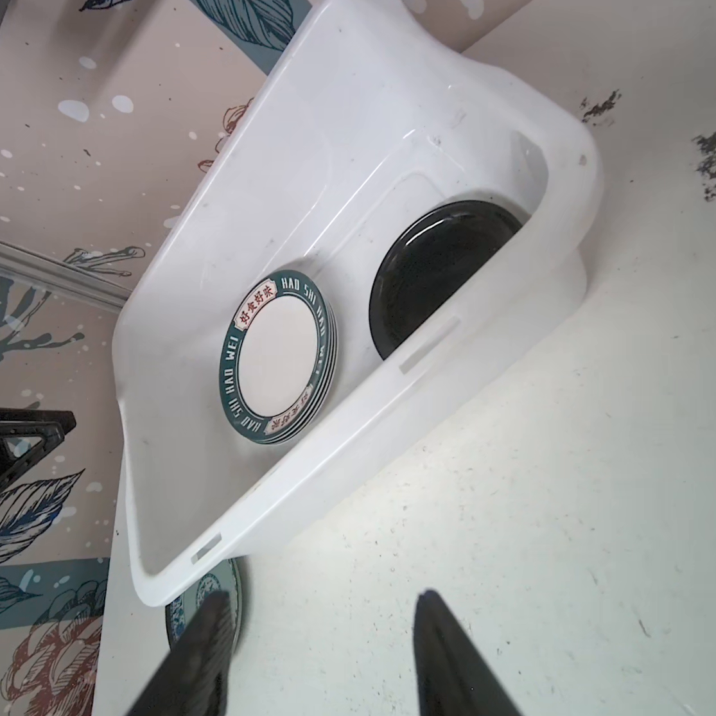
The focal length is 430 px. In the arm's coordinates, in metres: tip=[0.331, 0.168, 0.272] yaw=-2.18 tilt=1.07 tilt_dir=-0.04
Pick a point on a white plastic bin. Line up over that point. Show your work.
White plastic bin: pixel (385, 128)
Going straight down, the gripper lands at: (607, 564)
Gap right in the picture ≈ -0.108 m
Gap up in the picture ≈ 0.382 m
Picture right, in the arm's axes = (cos(yaw), sin(yaw)) = (cos(-2.18), sin(-2.18)) = (-0.572, -0.820)
Picture up, in the arm's axes = (-sin(yaw), cos(yaw)) = (0.820, -0.572)
Move = gap right × picture right + gap up × picture up = -0.108 × (-0.572, -0.820) + 0.382 × (0.820, -0.572) = (0.375, -0.130) m
Goal = tip + move = (0.331, 0.168) + (0.375, -0.130) = (0.706, 0.038) m
Distance to move = √(0.375² + (-0.130)²) = 0.397 m
Lined up before moving (within 0.02 m)? 0.397 ≥ 0.02, so no
